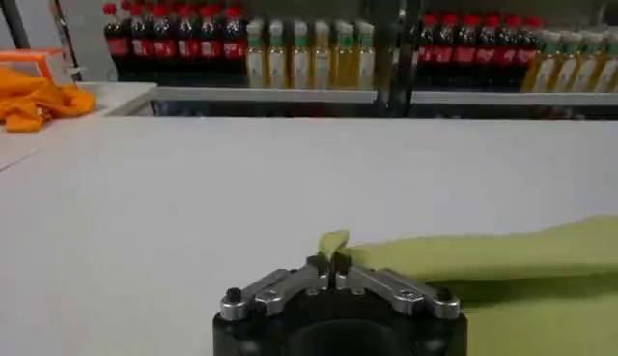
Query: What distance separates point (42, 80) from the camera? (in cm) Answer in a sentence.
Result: The camera is separated from point (42, 80) by 56.8 cm.
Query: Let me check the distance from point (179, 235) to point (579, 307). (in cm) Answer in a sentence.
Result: Point (179, 235) and point (579, 307) sit about 31.4 cm from each other.
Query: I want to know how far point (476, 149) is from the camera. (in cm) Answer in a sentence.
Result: In this image, the depth of point (476, 149) is roughly 48.7 cm.
